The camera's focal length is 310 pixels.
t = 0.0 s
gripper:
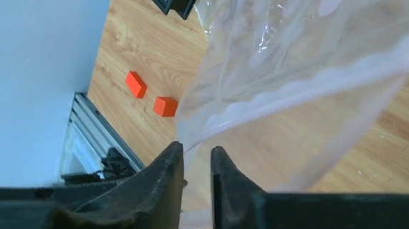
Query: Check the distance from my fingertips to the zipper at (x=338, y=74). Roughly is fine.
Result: 183mm
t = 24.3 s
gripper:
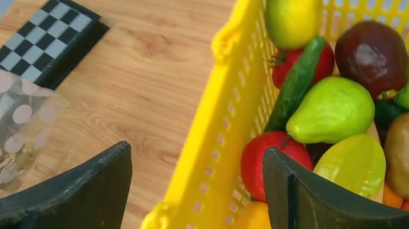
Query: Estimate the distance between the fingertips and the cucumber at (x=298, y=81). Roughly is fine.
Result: 213mm
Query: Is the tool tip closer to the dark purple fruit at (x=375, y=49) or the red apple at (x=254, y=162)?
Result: the red apple
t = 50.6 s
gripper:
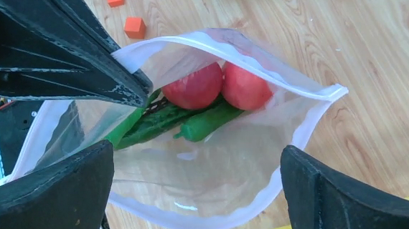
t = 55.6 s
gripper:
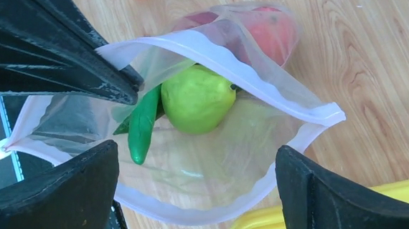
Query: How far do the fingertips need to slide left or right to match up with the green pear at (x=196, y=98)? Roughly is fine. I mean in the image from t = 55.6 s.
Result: left by 6mm
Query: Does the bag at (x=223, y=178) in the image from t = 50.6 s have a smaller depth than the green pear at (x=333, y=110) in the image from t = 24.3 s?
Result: no
